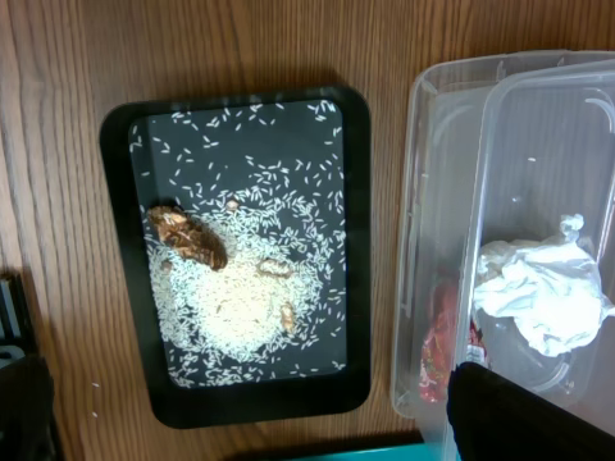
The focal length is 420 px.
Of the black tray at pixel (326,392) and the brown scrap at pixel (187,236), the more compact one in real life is the brown scrap.
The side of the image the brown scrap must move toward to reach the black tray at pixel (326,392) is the right.
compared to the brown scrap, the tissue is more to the right in this shot.
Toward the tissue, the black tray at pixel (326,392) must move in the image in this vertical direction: up.
